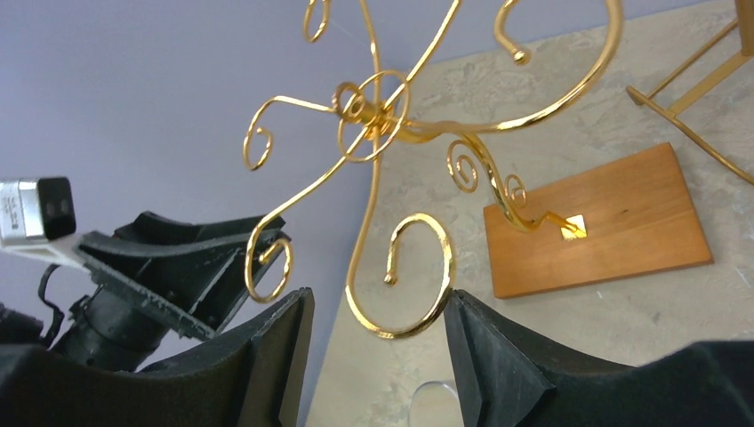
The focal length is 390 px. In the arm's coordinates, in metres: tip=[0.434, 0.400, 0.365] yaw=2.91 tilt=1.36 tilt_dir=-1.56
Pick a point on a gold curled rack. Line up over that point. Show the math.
Gold curled rack: at (386, 124)
Where the gripper would land: (651, 380)
Error right in the image ~ -0.014 m
Error up in the image ~ 0.116 m
Image right, in the arm's axes = (cos(yaw), sin(yaw)) = (cos(2.91), sin(2.91)) = (-0.973, 0.230)
Image up, in the arm's axes = (-sin(yaw), cos(yaw)) = (-0.230, -0.973)
Move = error right * image right + error up * image up = -0.014 * (-0.973, 0.230) + 0.116 * (-0.230, -0.973) = (-0.013, -0.116) m
Target = tip + move = (0.434, 0.400) + (-0.013, -0.116) = (0.421, 0.284) m
Distance to move = sqrt((-0.013)**2 + (-0.116)**2) = 0.117 m
Lined up before moving (within 0.02 m)? 0.117 >= 0.02, so no
